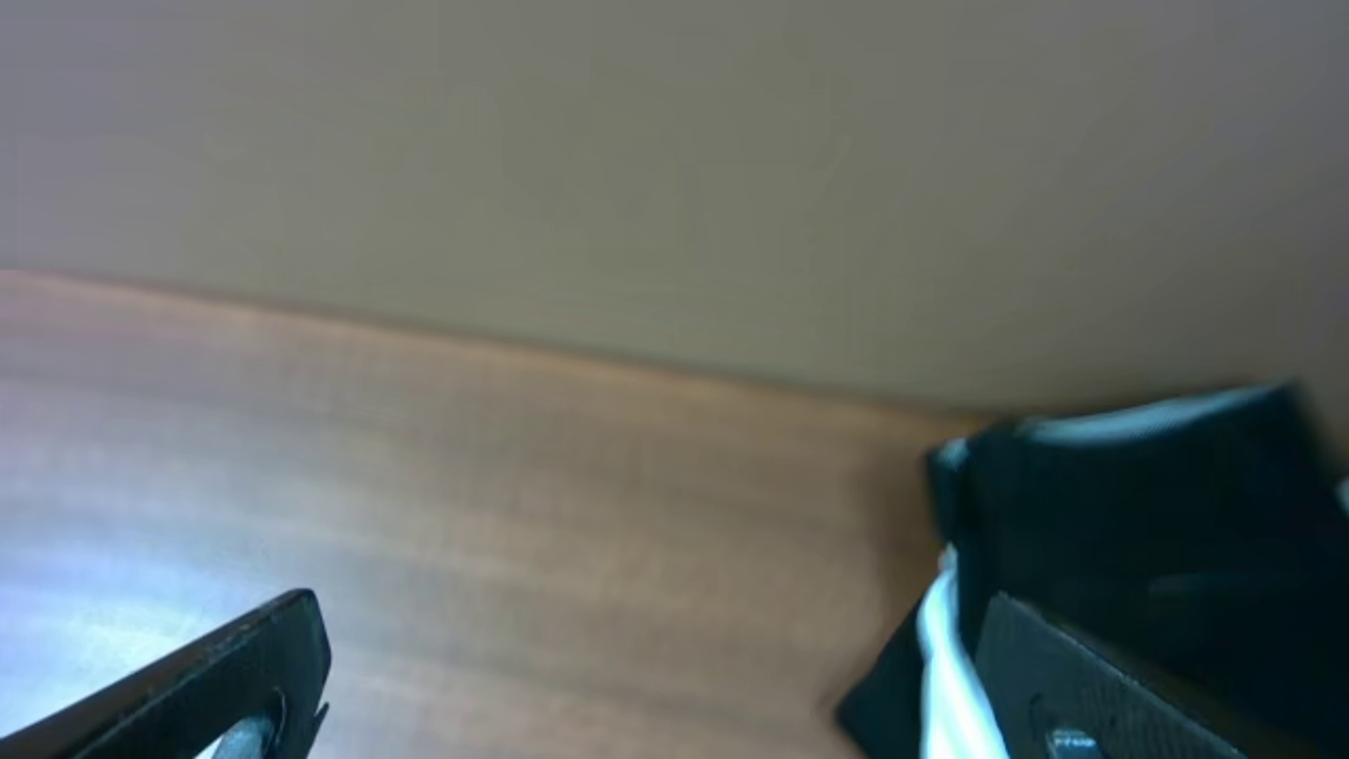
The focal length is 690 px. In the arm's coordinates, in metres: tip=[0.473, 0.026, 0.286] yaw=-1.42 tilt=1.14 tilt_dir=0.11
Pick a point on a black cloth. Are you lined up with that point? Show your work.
Black cloth: at (1154, 519)
Going straight down, the gripper lands: below the image
Offset right in the image ≈ 0.280 m
Offset up in the image ≈ 0.149 m
Image right, in the arm's axes = (cos(yaw), sin(yaw)) = (cos(-1.42), sin(-1.42)) = (0.150, -0.989)
Image up, in the arm's axes = (-sin(yaw), cos(yaw)) = (0.989, 0.150)
Move = offset right · image right + offset up · image up = 0.280 · (0.150, -0.989) + 0.149 · (0.989, 0.150) = (0.189, -0.255) m
New position = tip + move = (0.473, 0.026) + (0.189, -0.255) = (0.662, -0.229) m
Length of the move = √(0.189² + (-0.255)²) = 0.317 m
Lined up (within 0.02 m)? 0.317 ≥ 0.02, so no
